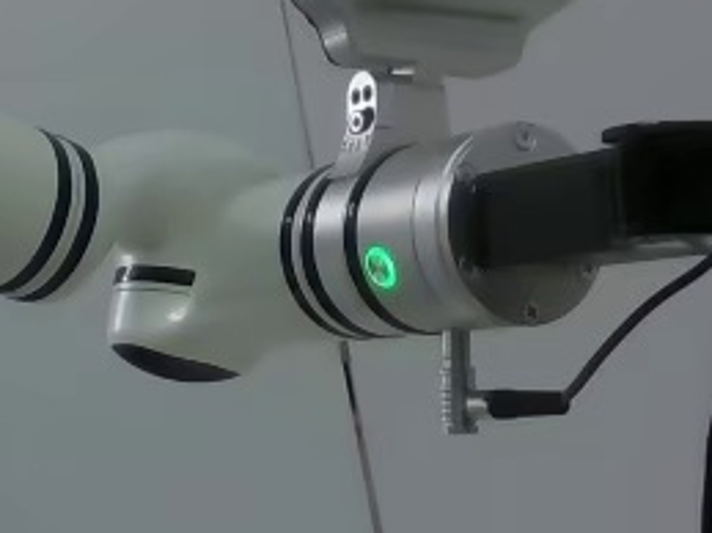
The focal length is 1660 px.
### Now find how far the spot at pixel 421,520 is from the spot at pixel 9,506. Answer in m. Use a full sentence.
Taking depth into account, the spot at pixel 9,506 and the spot at pixel 421,520 are 0.216 m apart.

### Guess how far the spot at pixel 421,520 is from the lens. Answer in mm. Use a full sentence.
In this image, the depth of the spot at pixel 421,520 is roughly 877 mm.

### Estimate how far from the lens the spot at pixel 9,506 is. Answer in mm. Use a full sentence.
From the lens, the spot at pixel 9,506 is about 845 mm away.

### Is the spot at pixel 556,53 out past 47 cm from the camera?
Yes.

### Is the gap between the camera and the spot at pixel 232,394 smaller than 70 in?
Yes.

